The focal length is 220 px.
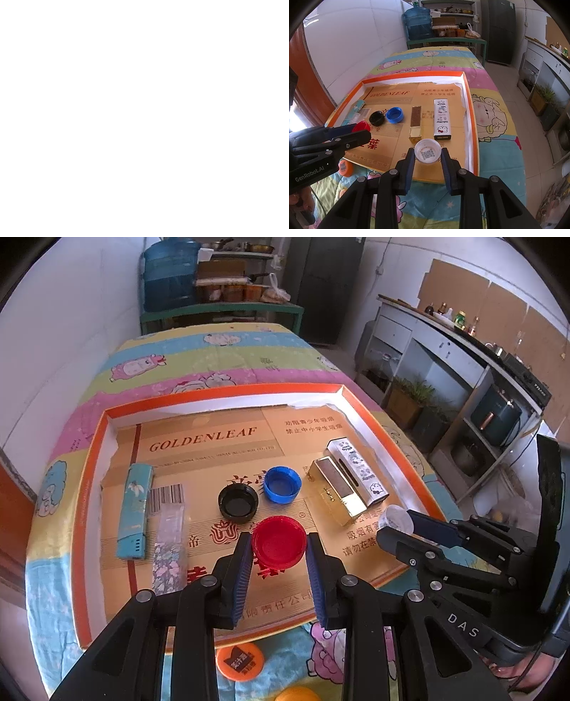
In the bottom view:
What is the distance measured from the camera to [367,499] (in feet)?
0.632

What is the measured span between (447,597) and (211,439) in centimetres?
23.0

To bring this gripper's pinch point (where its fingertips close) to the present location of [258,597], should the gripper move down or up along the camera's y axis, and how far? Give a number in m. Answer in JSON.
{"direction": "down", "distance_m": 0.044}

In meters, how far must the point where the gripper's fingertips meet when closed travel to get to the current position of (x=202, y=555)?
0.060

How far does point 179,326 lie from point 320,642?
194.0 cm

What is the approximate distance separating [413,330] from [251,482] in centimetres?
138.9

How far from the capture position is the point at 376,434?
0.233 m

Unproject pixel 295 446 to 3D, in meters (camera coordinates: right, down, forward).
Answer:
(0.015, -0.037, 0.226)

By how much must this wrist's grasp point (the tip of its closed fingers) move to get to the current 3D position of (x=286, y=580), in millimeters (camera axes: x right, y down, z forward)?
(4, 35, 15)

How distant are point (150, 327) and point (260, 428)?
111.4 centimetres

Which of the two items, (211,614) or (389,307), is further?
(389,307)

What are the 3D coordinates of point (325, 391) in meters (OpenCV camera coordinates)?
(0.059, -0.119, 0.271)

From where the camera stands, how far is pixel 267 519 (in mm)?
124

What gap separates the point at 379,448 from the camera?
23.2 cm

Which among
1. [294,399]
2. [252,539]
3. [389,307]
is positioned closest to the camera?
[252,539]

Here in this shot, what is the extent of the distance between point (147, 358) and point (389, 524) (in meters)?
0.487

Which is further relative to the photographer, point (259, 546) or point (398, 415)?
point (398, 415)

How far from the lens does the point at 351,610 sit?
0.213 feet

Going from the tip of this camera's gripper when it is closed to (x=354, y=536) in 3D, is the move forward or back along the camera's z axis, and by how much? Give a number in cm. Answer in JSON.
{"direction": "forward", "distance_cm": 4.4}

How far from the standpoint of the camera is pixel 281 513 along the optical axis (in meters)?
0.176

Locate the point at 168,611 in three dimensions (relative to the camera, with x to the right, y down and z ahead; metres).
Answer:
(-0.041, 0.047, 0.062)

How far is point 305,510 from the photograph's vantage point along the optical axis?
0.182 m

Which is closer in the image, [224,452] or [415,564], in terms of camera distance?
[415,564]

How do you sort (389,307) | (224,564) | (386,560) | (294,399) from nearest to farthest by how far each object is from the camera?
(224,564)
(386,560)
(294,399)
(389,307)

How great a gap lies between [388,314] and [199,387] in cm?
144.2

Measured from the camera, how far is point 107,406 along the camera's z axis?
228 mm

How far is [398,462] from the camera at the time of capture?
20.9cm
